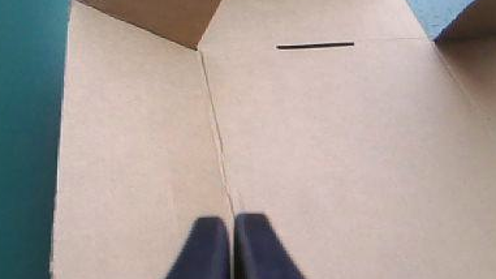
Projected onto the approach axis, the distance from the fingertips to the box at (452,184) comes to 23.9 centimeters.
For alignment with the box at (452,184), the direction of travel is right.
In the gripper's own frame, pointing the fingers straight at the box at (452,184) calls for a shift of 13.6 centimeters to the right and 11.5 centimeters down.
